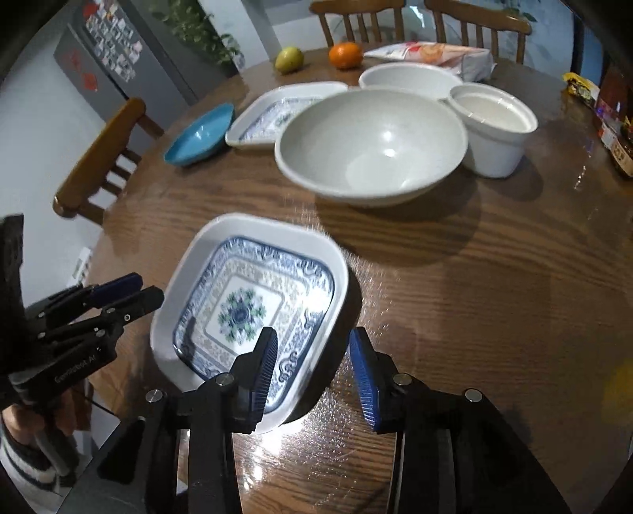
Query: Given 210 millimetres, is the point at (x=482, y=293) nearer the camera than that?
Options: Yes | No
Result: Yes
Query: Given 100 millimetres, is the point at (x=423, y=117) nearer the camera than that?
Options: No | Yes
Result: No
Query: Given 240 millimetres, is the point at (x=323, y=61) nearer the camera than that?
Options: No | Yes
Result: No
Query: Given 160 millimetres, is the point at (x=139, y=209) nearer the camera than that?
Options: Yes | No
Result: No
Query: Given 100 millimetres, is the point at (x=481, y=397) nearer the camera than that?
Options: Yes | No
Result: Yes
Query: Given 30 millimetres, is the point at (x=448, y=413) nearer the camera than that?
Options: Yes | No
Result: No
